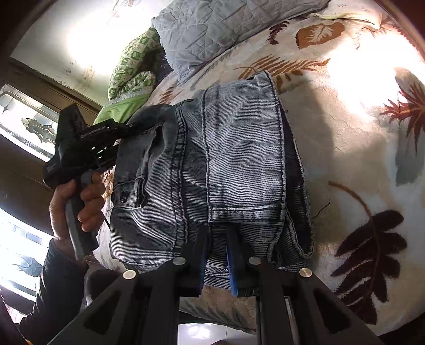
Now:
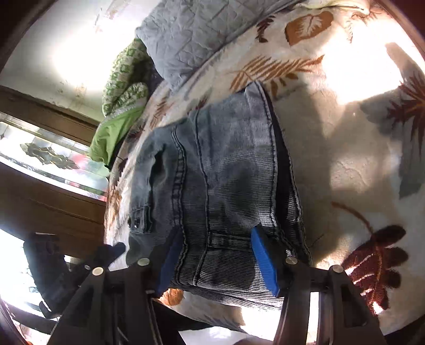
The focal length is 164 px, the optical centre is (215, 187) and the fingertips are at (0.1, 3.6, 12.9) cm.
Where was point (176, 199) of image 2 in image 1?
[175, 169]
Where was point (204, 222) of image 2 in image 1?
[204, 195]
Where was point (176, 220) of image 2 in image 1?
[173, 192]
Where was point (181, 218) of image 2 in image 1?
[179, 189]
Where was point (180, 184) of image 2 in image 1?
[180, 155]
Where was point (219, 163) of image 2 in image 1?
[224, 133]
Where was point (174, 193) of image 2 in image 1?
[173, 163]
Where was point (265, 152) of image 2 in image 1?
[272, 124]
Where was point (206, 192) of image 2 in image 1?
[207, 165]
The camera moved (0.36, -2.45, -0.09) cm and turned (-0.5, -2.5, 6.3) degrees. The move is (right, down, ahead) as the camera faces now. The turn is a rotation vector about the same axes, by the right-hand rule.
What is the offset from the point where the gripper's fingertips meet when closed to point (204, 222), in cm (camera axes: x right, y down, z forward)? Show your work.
Match in image 1: (204, 195)
Lens distortion: small
With the camera's turn undone = (204, 195) rotated by (0.5, 2.5, -6.3) degrees = (212, 194)
Disparity in y = 194 - 222 = -28 px
Pixels from centre = 194 - 187 = 7 px
Depth = (focal length · move down - pixels from centre · move ahead) / disparity = (164 · (-2.45) - 7 · (-0.09)) / (-28) = (-401.8 - (-0.63)) / (-28) = -401.17 / (-28) = 14.3 cm
Right of the camera = (x - centre x) · depth / focal length = (204 - 215) · 14.3 / 164 = -1.0 cm
Down from the camera = (y - centre y) · depth / focal length = (222 - 187) · 14.3 / 164 = 3.1 cm
Offset = (right, down, depth) - fingertips = (-1.0, 3.1, 14.3) - (0.1, 3.6, 12.9) = (-1.1, -0.5, 1.4) cm
Is that point where the fingertips would close? maybe
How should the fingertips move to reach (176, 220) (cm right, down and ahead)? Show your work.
Match in image 1: (173, 192)
Lens distortion: small
With the camera's turn undone = (173, 192) rotated by (0.5, 2.5, -6.3) degrees = (181, 195)
Disparity in y = 195 - 220 = -25 px
Pixels from centre = 195 - 187 = 8 px
Depth = (focal length · move down - pixels from centre · move ahead) / disparity = (164 · (-2.45) - 8 · (-0.09)) / (-25) = (-401.8 - (-0.72)) / (-25) = -401.08 / (-25) = 16.0 cm
Right of the camera ≈ -4.0 cm
Down from the camera ≈ 3.3 cm
Offset = (right, down, depth) - fingertips = (-4.0, 3.3, 16.0) - (0.1, 3.6, 12.9) = (-4.1, -0.3, 3.1) cm
Is that point where the fingertips would close? no
